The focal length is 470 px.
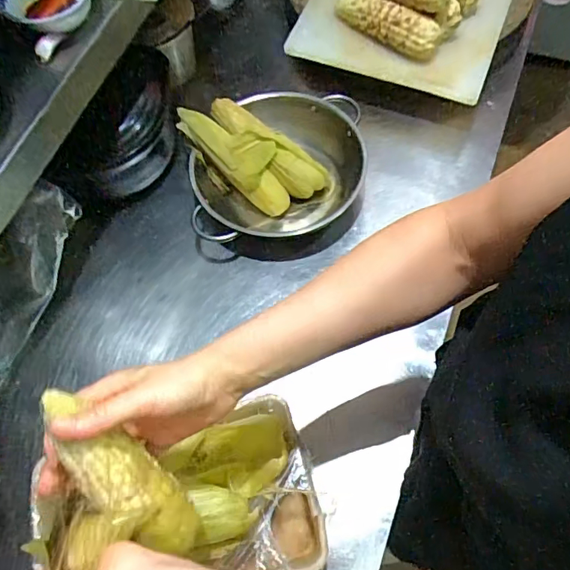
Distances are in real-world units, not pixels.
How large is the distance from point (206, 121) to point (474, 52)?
1.604ft

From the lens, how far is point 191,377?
0.36 meters

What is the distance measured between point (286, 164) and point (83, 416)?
0.54m

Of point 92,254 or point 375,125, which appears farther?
point 375,125

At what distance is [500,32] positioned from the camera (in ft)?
2.89

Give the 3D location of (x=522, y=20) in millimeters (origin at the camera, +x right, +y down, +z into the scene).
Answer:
(452, -493, 924)

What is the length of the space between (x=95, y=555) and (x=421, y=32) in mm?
838

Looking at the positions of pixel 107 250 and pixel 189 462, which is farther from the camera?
pixel 107 250

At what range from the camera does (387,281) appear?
0.36m

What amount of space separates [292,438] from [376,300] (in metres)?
0.25

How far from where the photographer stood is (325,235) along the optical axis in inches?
31.41

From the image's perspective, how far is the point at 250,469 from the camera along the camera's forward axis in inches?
20.12

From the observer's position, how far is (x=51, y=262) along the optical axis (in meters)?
0.74

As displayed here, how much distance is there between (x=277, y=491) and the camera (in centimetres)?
50.0

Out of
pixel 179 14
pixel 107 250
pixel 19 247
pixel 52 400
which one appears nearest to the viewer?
pixel 52 400

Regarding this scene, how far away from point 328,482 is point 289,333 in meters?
0.31

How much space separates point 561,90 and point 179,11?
1543 mm

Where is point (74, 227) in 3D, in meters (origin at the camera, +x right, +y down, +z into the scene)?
(-0.305, -0.077, 0.756)

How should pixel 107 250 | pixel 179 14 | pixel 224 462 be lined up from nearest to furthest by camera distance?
pixel 224 462 → pixel 107 250 → pixel 179 14

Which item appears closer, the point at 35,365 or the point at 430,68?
the point at 35,365

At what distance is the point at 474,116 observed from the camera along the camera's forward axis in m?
0.90

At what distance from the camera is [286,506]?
584 millimetres

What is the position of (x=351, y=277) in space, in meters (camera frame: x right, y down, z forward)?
(0.053, -0.005, 0.369)
